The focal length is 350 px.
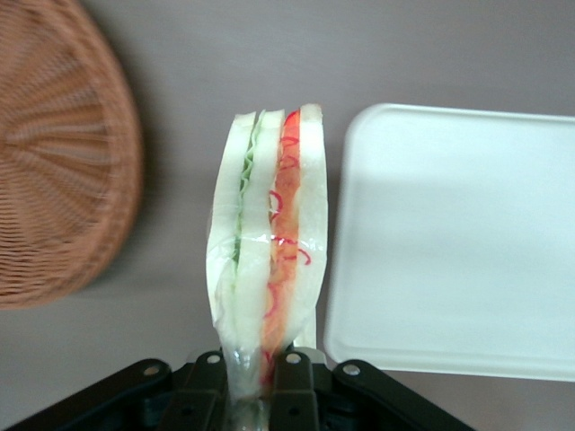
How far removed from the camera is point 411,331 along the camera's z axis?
36.4 centimetres

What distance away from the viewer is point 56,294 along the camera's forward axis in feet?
0.970

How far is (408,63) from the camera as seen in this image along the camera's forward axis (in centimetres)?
29.1

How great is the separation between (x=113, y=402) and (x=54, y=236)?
0.290m

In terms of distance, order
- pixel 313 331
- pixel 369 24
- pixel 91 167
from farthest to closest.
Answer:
pixel 91 167 > pixel 369 24 > pixel 313 331

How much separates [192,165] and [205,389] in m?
0.251

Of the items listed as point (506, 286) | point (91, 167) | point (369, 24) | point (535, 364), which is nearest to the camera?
point (369, 24)

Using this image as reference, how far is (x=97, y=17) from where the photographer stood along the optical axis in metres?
0.283

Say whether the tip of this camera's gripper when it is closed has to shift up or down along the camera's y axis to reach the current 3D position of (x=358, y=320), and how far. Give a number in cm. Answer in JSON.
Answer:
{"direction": "down", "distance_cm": 5.1}

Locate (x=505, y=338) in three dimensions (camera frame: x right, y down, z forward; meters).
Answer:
(0.227, 0.125, 0.364)

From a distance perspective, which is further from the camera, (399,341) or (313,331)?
(399,341)

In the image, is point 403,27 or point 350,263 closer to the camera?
point 403,27

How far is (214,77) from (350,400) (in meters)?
0.274

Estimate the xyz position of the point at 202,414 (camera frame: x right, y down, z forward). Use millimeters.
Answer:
(-21, 47, 84)

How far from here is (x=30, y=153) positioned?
0.304 metres

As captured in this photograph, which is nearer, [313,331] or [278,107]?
[313,331]

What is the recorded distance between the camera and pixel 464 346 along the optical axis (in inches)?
14.48

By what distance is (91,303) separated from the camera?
1.187 ft

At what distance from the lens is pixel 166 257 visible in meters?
0.345

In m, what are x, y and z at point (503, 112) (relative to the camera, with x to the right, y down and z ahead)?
(0.186, -0.093, 0.300)

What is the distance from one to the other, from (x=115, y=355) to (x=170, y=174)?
216 millimetres

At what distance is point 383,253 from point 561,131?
0.614 feet

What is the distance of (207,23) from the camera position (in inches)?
11.21

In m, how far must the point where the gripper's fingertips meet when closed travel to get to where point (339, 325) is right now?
0.217

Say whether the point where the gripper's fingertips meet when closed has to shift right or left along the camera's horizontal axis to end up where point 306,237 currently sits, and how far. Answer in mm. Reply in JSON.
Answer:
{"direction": "right", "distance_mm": 19}

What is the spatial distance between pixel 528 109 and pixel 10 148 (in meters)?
0.453

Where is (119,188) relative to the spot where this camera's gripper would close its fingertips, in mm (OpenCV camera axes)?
(-118, -77, 102)
